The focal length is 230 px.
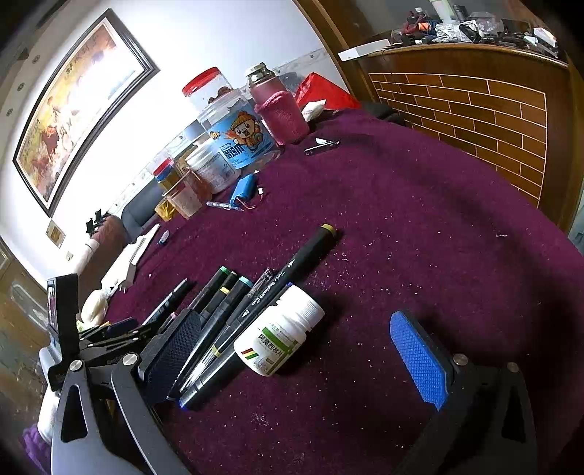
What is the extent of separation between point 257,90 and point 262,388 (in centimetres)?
44.9

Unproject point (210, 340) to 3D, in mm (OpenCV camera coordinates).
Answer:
(-74, 82, 177)

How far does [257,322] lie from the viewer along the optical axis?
5.39 inches

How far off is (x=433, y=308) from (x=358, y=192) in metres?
0.15

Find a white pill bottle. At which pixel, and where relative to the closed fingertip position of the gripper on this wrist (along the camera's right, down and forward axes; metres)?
(281, 335), offset (-0.008, 0.017, -0.001)

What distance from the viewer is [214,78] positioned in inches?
12.10

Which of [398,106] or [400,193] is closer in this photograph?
[400,193]

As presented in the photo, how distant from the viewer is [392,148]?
232mm

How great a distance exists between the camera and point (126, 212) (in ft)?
4.73

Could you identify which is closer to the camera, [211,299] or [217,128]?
[211,299]

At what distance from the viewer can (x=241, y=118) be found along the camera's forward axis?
13.63 inches

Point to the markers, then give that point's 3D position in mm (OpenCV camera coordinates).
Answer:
(226,314), at (-60, 60, 187)

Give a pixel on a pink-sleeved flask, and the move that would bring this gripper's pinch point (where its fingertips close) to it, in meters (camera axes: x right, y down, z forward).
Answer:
(277, 109), offset (-0.032, -0.298, 0.240)

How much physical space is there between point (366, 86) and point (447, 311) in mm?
1428

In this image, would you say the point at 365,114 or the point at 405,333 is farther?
the point at 365,114

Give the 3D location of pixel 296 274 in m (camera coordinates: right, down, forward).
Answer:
(0.003, 0.023, 0.182)

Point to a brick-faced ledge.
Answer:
[474, 120]

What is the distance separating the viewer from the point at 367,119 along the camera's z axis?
30.8 cm

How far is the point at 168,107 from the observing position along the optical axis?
125.7 centimetres

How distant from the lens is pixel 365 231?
18.6 cm

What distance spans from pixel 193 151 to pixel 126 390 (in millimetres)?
502
